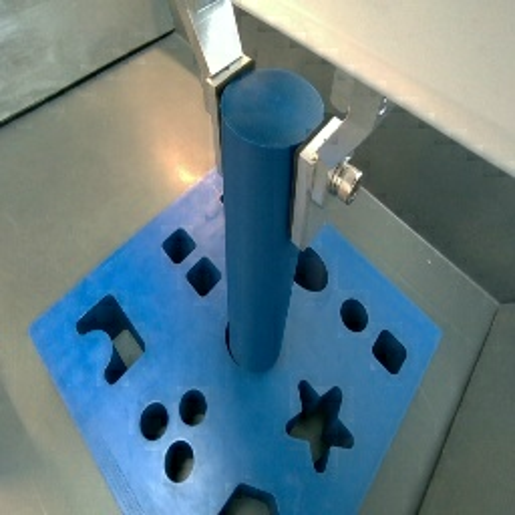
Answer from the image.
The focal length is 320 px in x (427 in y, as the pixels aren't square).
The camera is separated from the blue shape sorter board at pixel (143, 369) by 22.3 centimeters.
